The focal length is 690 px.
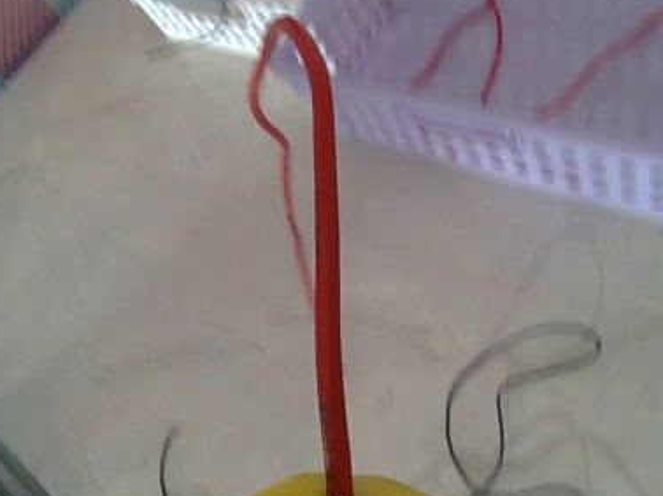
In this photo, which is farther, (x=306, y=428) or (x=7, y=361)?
(x=7, y=361)

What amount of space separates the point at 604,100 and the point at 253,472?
0.301 meters

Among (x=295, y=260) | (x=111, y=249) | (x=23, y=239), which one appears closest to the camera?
(x=295, y=260)

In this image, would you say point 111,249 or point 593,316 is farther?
point 111,249

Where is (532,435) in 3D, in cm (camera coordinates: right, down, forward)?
(10.0, 9.4, 34.3)

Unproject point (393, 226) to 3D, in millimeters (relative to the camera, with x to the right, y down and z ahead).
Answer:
(39, -13, 431)

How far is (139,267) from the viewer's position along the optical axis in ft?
1.619

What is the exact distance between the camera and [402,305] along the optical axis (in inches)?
15.87

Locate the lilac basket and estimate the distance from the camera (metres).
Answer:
(604,169), 0.344 metres

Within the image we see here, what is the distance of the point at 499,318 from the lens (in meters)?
0.378

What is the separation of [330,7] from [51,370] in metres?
0.312

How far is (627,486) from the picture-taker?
1.039 ft

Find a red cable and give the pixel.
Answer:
[327,274]

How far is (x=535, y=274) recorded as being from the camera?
38.2 cm

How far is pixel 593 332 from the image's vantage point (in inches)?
14.00

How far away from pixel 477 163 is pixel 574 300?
98 millimetres

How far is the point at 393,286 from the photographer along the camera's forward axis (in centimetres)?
41.1

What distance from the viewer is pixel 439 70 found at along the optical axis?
0.473m

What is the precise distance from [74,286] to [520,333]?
0.324 m
